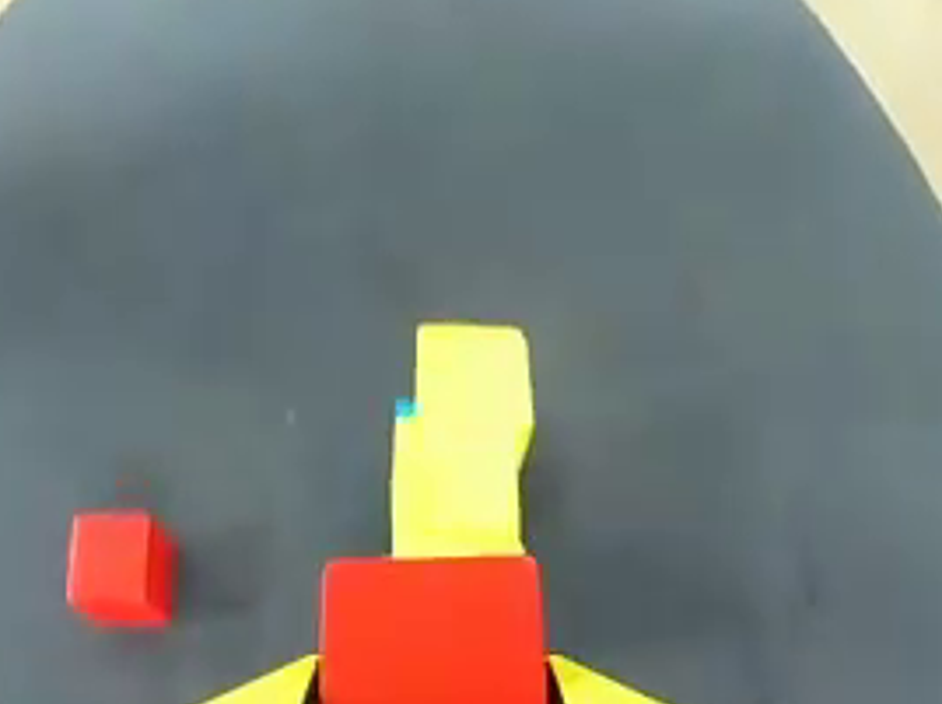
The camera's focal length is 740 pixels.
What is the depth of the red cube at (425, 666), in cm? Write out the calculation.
Actual span ≈ 3.1 cm
Edges: (321, 669), (546, 664)
Apparent span = sqrt((546 - 321)^2 + (669 - 664)^2) = 225 px
Distance from the camera = focal length * actual span / apparent span = 740 * 3.1 / 225 = 10.2 cm
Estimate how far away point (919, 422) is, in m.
0.31
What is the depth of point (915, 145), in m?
1.73
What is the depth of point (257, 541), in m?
0.26
